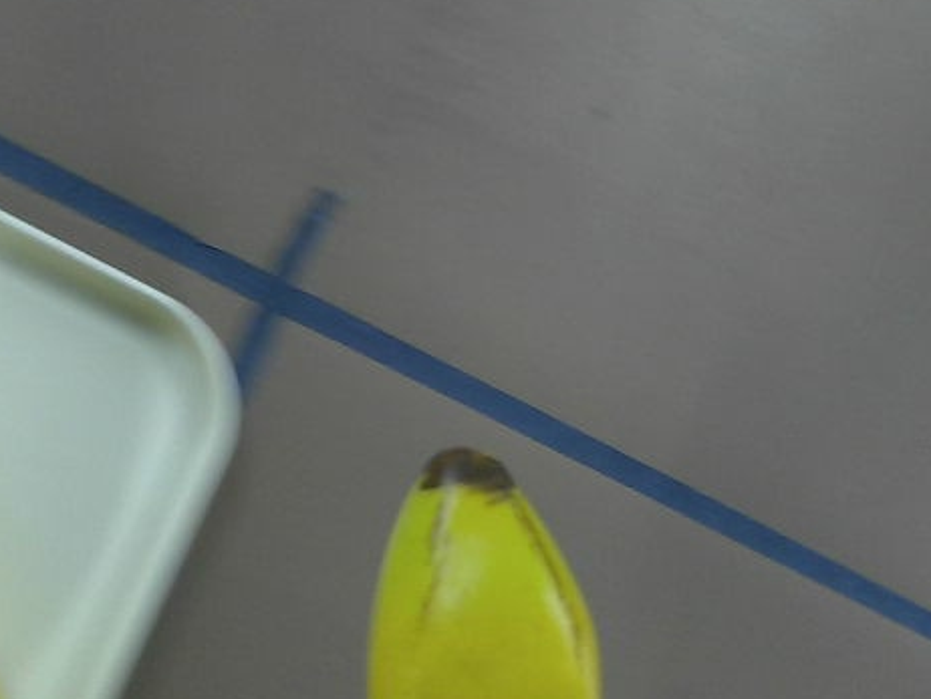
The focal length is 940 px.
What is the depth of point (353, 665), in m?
0.279
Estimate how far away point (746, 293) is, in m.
0.329
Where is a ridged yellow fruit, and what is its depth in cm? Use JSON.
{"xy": [482, 659], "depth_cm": 12.7}
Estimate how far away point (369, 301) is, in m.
0.292
